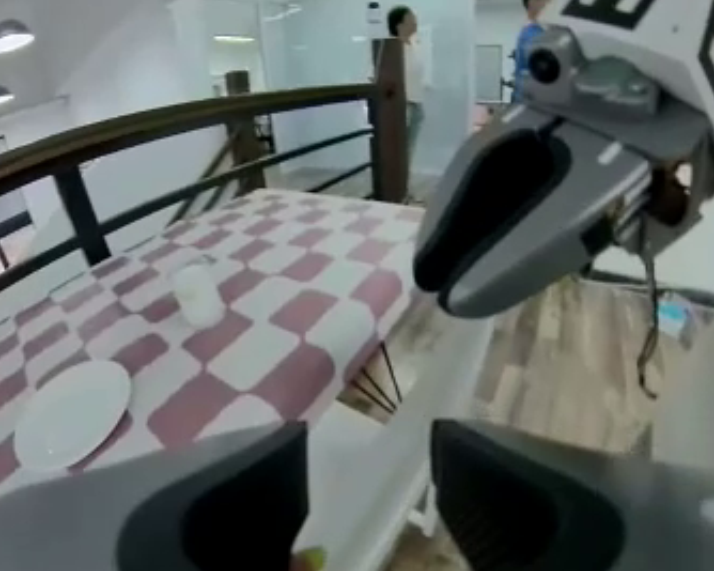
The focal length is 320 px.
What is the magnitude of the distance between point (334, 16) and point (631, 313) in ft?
13.172

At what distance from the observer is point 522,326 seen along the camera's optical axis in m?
1.331

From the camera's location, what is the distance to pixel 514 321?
1354mm

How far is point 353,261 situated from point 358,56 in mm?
3715

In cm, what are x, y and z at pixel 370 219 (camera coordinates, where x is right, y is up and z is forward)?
(2.8, 13.2, 62.9)

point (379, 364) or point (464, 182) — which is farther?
point (379, 364)

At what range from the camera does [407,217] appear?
622 mm

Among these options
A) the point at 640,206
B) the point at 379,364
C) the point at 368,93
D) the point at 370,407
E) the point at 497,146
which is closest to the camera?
the point at 640,206

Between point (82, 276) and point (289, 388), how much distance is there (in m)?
0.558

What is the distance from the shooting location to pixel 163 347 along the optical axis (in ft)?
1.182

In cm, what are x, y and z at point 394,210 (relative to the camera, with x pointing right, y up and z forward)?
(7.8, 15.7, 65.9)

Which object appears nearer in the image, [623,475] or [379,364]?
[623,475]

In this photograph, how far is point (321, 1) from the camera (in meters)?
2.963

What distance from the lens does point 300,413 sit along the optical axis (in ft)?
0.988

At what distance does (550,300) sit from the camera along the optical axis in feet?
4.741

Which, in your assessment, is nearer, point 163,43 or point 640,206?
point 640,206

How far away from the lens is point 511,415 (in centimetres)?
98.2

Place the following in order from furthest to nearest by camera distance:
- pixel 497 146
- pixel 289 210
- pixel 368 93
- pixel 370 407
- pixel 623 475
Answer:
pixel 368 93 → pixel 370 407 → pixel 289 210 → pixel 497 146 → pixel 623 475

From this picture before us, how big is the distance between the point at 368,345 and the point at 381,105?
1.553 metres

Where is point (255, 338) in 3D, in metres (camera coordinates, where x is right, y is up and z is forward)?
(-0.117, -0.063, 0.364)

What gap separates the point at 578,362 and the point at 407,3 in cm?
359.2

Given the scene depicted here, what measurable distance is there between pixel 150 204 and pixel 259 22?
3.910 m

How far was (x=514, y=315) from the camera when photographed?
1388mm
